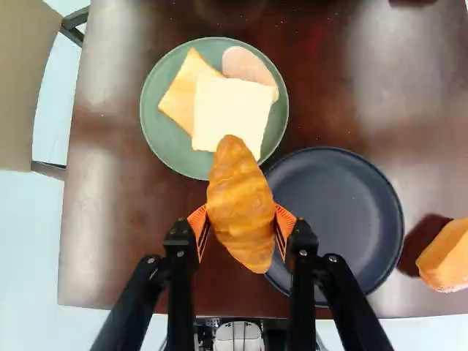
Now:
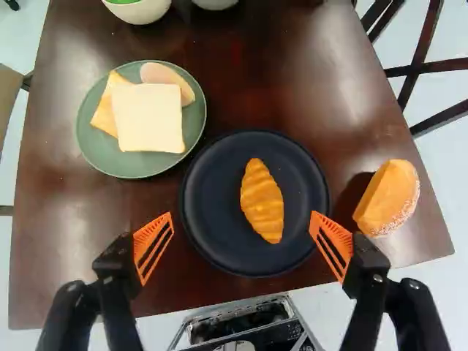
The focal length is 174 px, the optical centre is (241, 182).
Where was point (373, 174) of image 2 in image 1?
[446, 221]
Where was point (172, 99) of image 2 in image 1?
[262, 102]
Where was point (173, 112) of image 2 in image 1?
[259, 117]
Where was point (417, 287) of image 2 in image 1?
on the gripper
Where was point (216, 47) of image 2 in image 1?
[306, 33]
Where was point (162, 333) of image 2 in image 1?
hidden
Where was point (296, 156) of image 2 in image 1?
[377, 188]
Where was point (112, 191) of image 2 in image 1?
[173, 187]
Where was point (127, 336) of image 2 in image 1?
on the gripper
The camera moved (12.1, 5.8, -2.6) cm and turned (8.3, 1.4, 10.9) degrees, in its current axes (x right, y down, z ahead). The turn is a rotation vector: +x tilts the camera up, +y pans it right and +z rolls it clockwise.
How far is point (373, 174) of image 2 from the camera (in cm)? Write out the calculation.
In image 1: (446, 221)
Lens distortion: too large to triangulate
Depth ≈ 32.5 cm
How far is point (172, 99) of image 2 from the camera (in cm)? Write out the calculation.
In image 1: (262, 102)
Lens distortion: small
Corrected for the turn = (262, 102) rotated by (-8.3, -1.4, -10.9) degrees = (244, 129)
Disparity in x = 244 - 172 = 72 px
Pixels from centre = 244 - 241 = 3 px
Depth = (focal length * move right - pixels from centre * move ahead) / disparity = (174 * 12.1 - 3 * (-2.6)) / 72 = (2105.4 - (-7.8)) / 72 = 2113.2 / 72 = 29.3 cm
